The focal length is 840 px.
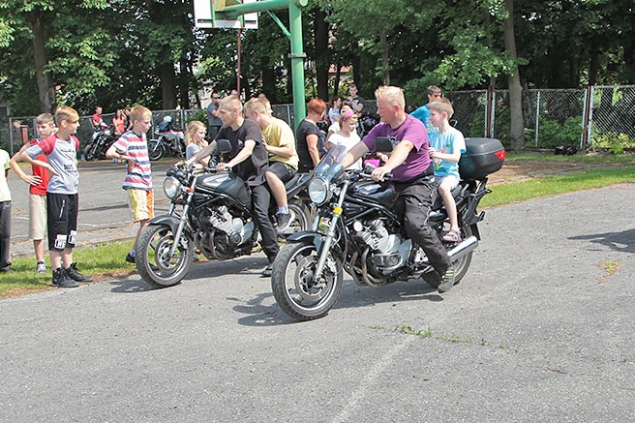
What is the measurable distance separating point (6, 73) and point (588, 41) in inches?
1030

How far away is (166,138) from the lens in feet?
102

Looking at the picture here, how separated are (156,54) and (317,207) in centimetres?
3185

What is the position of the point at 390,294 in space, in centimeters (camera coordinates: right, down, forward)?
(66, 75, 752)

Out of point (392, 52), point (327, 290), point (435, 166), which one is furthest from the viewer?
point (392, 52)

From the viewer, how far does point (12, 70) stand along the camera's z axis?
128 ft

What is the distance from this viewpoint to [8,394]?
17.6ft

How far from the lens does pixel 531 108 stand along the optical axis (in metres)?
25.4

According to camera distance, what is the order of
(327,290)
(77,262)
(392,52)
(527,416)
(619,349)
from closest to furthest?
(527,416), (619,349), (327,290), (77,262), (392,52)

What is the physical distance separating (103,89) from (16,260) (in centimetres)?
3259

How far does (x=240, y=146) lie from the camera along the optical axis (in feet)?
29.4

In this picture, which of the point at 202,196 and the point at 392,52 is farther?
the point at 392,52

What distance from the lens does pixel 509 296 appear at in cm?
710

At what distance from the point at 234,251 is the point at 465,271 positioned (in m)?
2.46

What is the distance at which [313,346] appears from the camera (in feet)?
19.5

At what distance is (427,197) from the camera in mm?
7018

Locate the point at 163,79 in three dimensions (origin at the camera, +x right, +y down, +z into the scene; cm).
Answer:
(-717, -613, 3927)

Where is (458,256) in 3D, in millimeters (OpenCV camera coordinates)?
(1240, 392, 7335)

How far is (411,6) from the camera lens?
2453 centimetres

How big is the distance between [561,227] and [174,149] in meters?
22.6

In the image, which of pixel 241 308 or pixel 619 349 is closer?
pixel 619 349

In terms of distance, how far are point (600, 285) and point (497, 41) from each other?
20.2m

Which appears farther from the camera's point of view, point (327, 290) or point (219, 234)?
point (219, 234)
